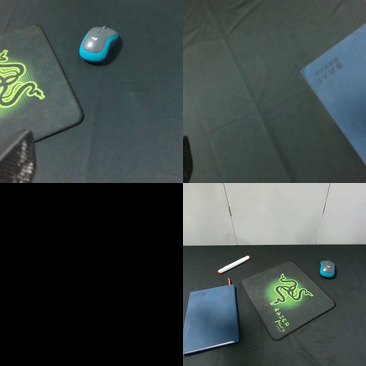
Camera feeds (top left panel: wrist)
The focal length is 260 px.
From the image, the width of the mouse located at [98, 45] is estimated at 2.2 inches.
In camera coordinates, the mouse located at [98, 45] has a depth of 19.1 inches.
